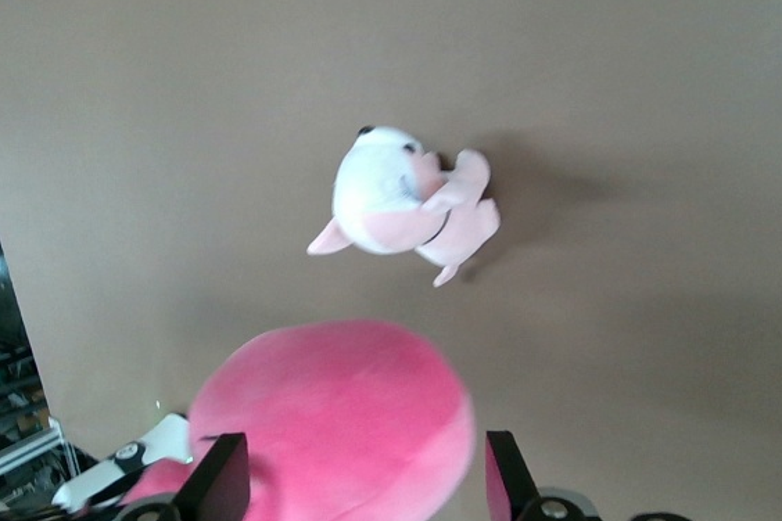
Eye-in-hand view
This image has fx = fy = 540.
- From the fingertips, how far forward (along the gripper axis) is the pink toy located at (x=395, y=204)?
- 0.296 m
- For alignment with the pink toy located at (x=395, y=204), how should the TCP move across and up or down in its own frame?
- right by 0.009 m, up by 0.069 m
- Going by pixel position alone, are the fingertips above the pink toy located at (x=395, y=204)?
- no
